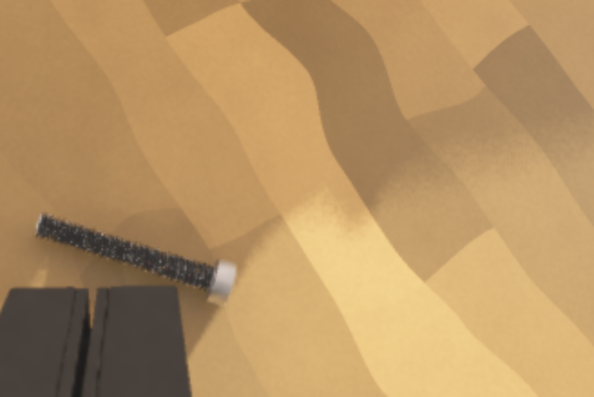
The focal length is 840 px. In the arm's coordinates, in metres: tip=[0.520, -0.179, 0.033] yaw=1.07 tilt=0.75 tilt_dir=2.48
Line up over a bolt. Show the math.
Bolt: at (143, 258)
Where the gripper would land if lowered straight down: (93, 351)
Gap right in the picture ≈ 0.007 m
Gap up in the picture ≈ 0.012 m
Picture right, in the arm's axes = (cos(yaw), sin(yaw)) = (cos(1.07), sin(1.07)) = (0.480, 0.877)
Picture up, in the arm's axes = (-sin(yaw), cos(yaw)) = (-0.877, 0.480)
Move = gap right · picture right + gap up · picture up = 0.007 · (0.480, 0.877) + 0.012 · (-0.877, 0.480) = (-0.007, 0.012) m
New position = tip + move = (0.520, -0.179) + (-0.007, 0.012) = (0.513, -0.167) m
Distance to move = √((-0.007)² + 0.012²) = 0.014 m
Lined up before the move (within 0.02 m)? 0.014 < 0.02, so yes
